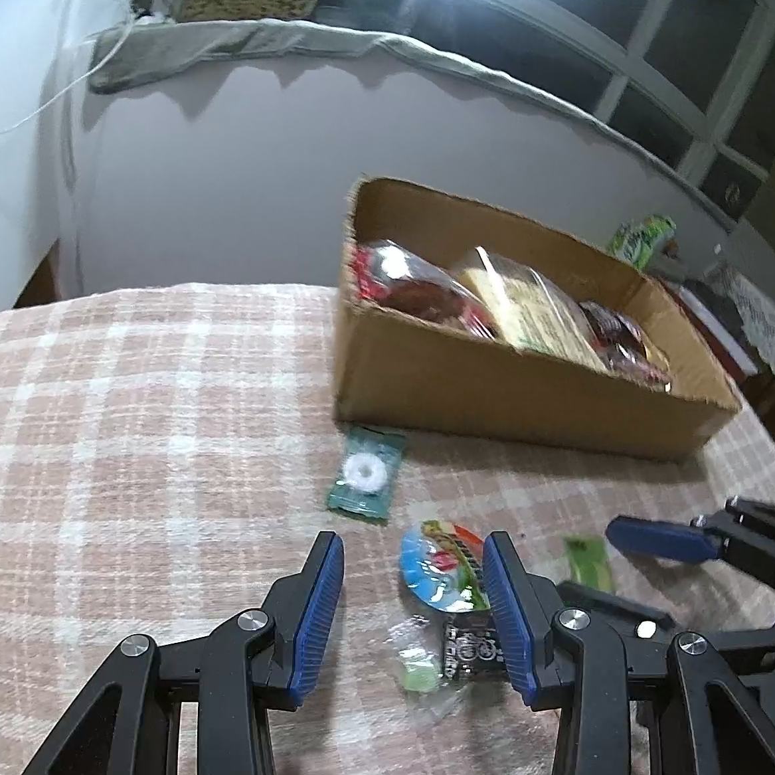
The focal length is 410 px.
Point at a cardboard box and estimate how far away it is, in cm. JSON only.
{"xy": [400, 371], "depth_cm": 15.9}
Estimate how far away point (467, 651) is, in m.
0.129
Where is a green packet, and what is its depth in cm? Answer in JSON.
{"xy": [363, 485], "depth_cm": 16.5}
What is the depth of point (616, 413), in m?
0.189
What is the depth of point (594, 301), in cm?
32.4
